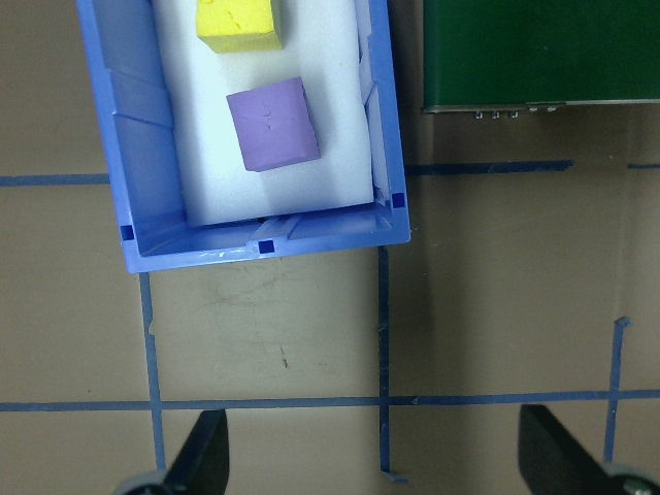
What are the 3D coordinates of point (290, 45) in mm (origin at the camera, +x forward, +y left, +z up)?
(406, 37, 172)

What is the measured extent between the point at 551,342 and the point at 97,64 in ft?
1.547

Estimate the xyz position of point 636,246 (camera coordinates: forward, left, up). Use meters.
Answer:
(0.469, -0.298, 0.001)

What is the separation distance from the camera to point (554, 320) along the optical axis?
484 millimetres

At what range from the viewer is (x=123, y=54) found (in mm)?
346

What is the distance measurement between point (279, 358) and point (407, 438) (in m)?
0.163

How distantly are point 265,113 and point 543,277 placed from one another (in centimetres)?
31.5

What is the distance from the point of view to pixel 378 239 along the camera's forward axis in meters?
0.333

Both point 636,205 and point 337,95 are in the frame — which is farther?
point 636,205

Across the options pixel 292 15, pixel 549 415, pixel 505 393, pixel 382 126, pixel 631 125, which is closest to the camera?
pixel 549 415

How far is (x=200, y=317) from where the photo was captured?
49.0 cm

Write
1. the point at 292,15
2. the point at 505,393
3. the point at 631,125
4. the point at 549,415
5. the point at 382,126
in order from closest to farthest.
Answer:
the point at 549,415 → the point at 382,126 → the point at 292,15 → the point at 631,125 → the point at 505,393

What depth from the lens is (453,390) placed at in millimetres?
500

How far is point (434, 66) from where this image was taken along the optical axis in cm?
37.7

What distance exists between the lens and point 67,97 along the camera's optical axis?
1.482 ft

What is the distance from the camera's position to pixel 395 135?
0.327 m

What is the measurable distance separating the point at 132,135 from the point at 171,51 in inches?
4.17

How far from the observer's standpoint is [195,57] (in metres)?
0.407

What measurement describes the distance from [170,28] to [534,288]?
1.362 ft

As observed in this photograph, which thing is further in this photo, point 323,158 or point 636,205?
point 636,205

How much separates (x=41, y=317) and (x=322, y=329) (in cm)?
29.1

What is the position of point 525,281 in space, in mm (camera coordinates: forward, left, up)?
(477, -191, -33)

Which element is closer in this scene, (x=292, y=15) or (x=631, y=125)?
(x=292, y=15)
